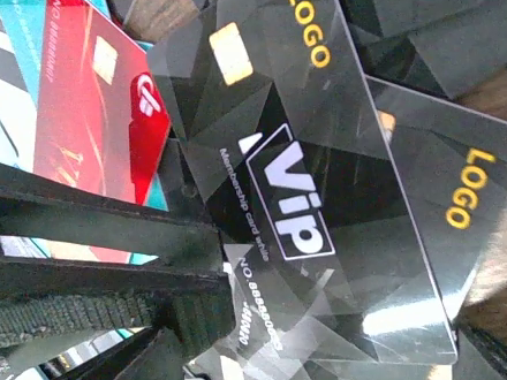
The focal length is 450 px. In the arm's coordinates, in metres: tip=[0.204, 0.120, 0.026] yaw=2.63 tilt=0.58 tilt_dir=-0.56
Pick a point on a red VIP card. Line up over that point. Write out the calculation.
Red VIP card: at (101, 116)
Where the gripper would land: (342, 328)
Error right in the image ≈ -0.083 m
Error up in the image ≈ 0.037 m
Image right, in the arm's axes = (cos(yaw), sin(yaw)) = (cos(2.63), sin(2.63)) = (-0.872, 0.490)
Image up, in the arm's axes = (-sin(yaw), cos(yaw)) = (-0.490, -0.872)
Move = error right * image right + error up * image up = -0.083 * (-0.872, 0.490) + 0.037 * (-0.490, -0.872) = (0.054, -0.073) m
Target = tip + move = (0.204, 0.120) + (0.054, -0.073) = (0.258, 0.047) m
Distance to move = sqrt(0.054^2 + (-0.073)^2) = 0.091 m
Already lined up (within 0.02 m)? 0.091 >= 0.02, so no
